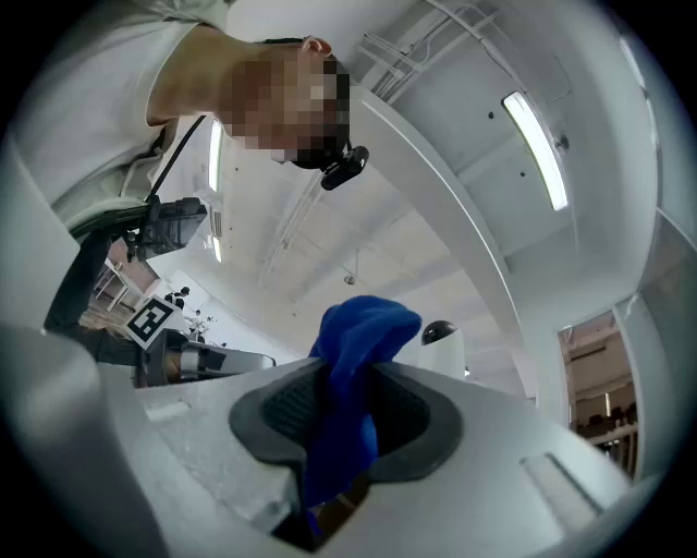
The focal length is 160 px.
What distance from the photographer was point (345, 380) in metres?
0.098

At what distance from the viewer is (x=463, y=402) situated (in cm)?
5.4

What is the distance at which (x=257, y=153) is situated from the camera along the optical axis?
6.951 feet

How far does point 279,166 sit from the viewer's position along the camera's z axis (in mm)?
2251

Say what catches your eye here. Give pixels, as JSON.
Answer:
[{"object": "cloth", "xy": [357, 360]}]
